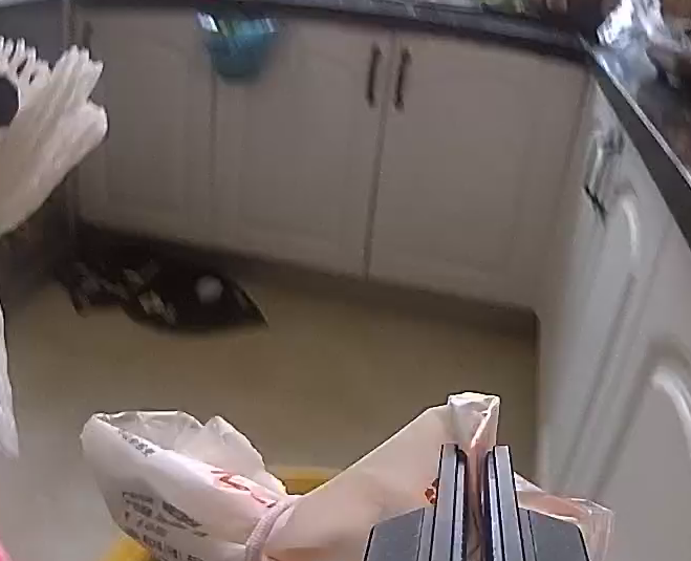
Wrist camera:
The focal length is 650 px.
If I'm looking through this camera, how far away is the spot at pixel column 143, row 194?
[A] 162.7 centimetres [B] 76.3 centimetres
A
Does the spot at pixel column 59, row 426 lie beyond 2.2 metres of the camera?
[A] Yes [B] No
B
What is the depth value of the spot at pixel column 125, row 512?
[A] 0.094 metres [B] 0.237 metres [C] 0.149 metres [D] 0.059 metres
C
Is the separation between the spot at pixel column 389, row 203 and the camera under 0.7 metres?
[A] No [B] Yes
A
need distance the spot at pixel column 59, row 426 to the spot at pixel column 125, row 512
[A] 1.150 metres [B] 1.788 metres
A
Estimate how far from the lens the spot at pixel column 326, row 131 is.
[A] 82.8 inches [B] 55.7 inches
B
